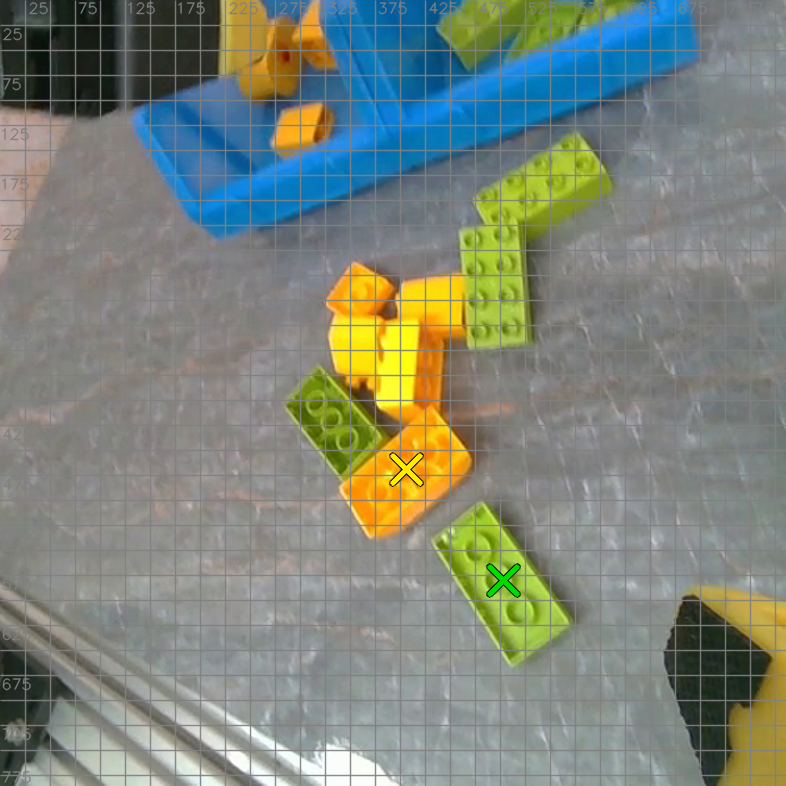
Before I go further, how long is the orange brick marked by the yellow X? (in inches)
Around 2.5 inches.
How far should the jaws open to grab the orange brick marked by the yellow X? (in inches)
Around 1.5 inches.
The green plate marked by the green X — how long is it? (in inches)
Around 2.5 inches.
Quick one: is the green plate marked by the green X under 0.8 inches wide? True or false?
False.
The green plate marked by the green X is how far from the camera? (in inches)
Around 11.9 inches.
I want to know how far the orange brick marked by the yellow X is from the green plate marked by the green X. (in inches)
Around 2.7 inches.
